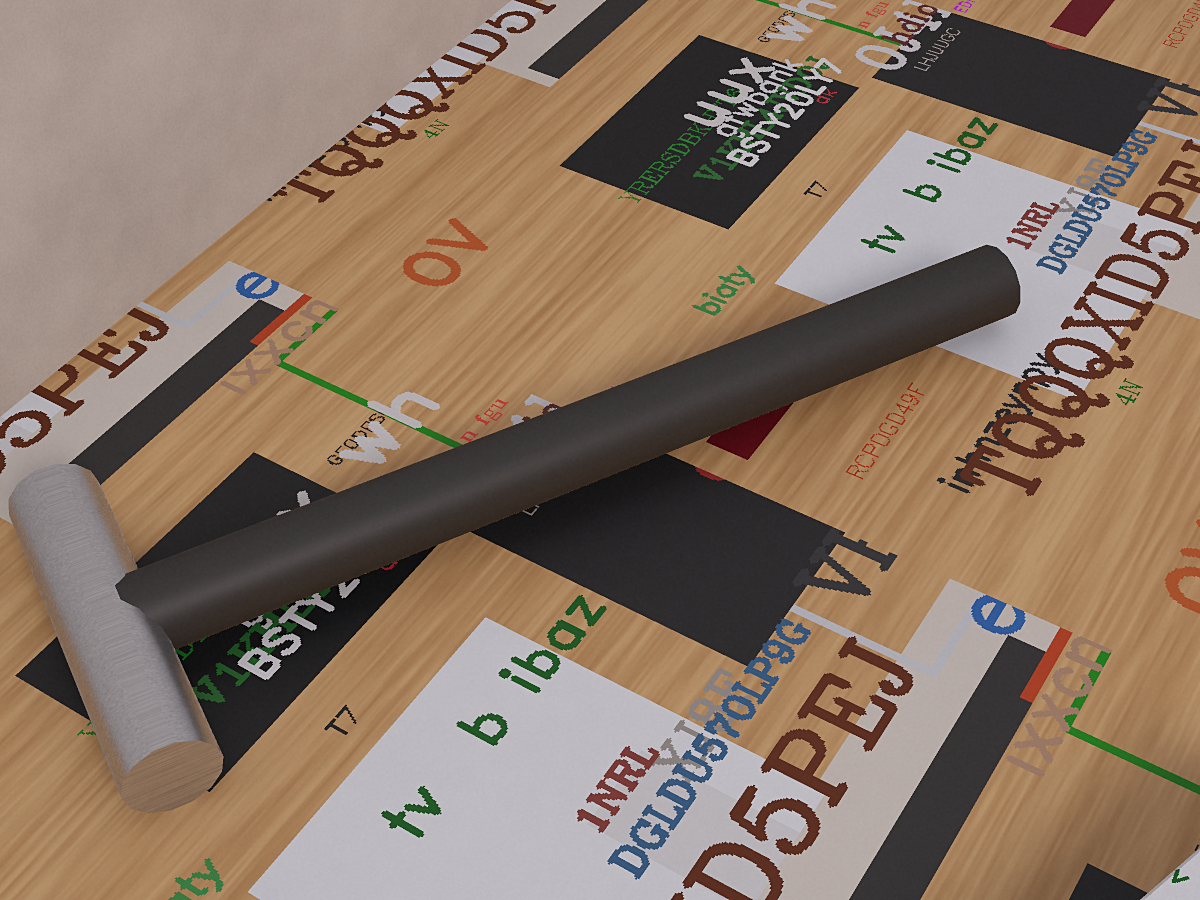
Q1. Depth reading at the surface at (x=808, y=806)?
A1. 17.8 in.

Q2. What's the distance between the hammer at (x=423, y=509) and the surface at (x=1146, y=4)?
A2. 15.7 in.

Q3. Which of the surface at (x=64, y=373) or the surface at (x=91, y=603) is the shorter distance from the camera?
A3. The surface at (x=91, y=603).

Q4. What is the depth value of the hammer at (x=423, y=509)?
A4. 19.6 in.

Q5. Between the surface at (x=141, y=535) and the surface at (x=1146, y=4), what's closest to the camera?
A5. The surface at (x=141, y=535).

